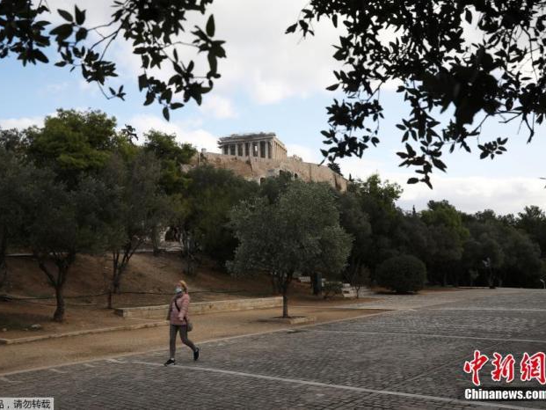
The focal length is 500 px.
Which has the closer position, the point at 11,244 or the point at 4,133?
the point at 11,244

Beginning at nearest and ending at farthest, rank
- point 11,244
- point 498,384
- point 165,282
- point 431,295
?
point 498,384 < point 11,244 < point 165,282 < point 431,295

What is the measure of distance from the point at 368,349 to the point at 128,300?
16.5 meters

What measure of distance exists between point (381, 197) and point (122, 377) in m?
40.0

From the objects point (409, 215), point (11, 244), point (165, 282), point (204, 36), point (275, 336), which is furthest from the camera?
point (409, 215)

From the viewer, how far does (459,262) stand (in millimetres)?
58629

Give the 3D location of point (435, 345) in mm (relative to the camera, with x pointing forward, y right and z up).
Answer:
(12831, 4203, -3624)

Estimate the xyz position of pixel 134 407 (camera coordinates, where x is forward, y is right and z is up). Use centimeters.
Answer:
(732, -205, -300)

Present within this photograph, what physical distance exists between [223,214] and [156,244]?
6604mm

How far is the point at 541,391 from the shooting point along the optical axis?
7.91 meters

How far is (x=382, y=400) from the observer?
24.5 feet

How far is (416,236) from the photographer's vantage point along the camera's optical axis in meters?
47.2

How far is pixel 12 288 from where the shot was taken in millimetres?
23710

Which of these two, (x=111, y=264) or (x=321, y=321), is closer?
(x=321, y=321)

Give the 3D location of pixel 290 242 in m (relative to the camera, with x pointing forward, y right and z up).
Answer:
(20.83, 0.74, -1.57)

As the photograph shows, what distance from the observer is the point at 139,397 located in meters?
7.96

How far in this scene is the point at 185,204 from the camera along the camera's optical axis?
39376 mm

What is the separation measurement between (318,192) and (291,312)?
6260 millimetres

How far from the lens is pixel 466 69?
10.6ft

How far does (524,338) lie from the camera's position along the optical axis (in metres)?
13.7

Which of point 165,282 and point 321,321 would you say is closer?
point 321,321

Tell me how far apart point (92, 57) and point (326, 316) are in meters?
18.6

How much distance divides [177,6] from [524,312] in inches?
844
